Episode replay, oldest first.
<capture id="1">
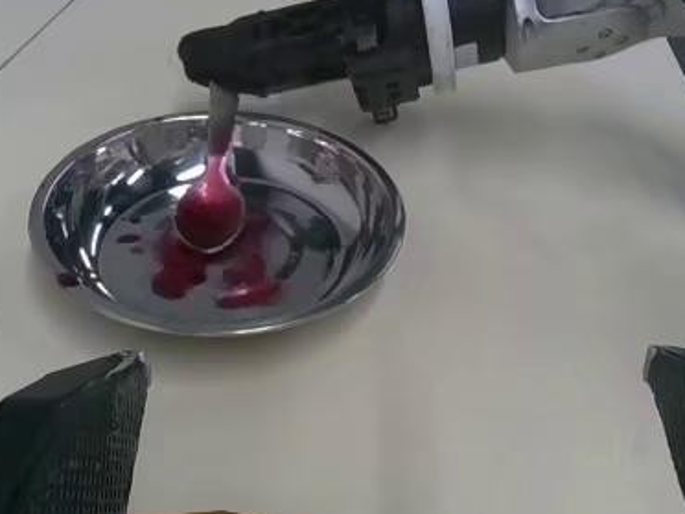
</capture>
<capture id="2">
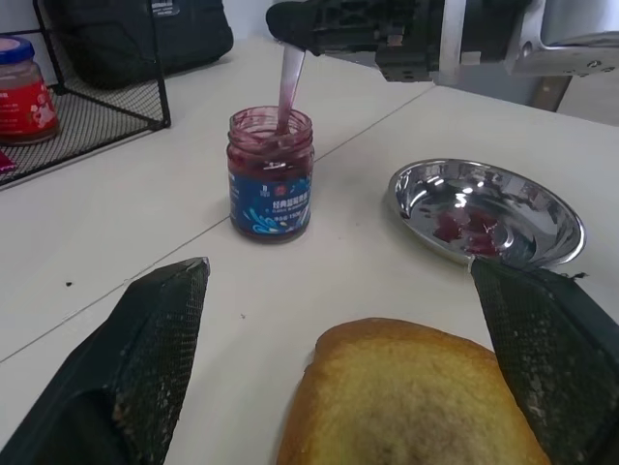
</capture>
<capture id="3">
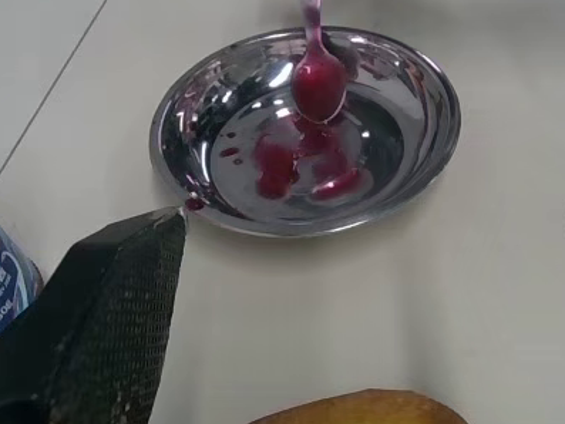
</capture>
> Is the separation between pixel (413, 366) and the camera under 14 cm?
Nope.
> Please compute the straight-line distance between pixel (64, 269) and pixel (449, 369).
15.6 cm.
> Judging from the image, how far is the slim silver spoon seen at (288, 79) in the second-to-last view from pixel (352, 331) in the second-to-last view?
15.9 cm.
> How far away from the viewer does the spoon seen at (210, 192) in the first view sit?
28.8 cm.
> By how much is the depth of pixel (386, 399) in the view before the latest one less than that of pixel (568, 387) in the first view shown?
9.0 cm.
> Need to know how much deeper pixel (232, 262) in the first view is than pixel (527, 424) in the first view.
4.9 cm.
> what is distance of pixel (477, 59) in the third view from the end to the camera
32.8 cm.
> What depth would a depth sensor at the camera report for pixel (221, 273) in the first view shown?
28.2 cm.
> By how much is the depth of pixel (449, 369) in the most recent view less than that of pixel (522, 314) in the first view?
8.6 cm.
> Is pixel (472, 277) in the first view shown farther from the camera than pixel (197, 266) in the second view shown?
Yep.
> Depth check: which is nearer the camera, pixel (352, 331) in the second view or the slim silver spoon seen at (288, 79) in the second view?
Pixel (352, 331) in the second view.
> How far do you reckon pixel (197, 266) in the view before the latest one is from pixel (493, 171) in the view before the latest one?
30.4 cm.
